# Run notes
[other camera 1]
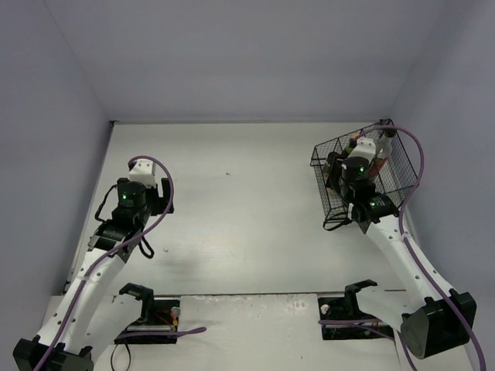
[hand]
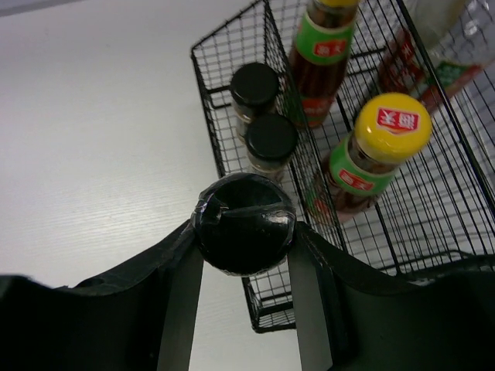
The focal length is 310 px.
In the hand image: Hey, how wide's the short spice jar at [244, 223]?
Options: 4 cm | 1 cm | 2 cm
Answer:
4 cm
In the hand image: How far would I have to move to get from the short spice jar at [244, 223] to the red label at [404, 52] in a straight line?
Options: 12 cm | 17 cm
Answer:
17 cm
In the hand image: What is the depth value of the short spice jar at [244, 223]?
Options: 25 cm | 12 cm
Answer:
12 cm
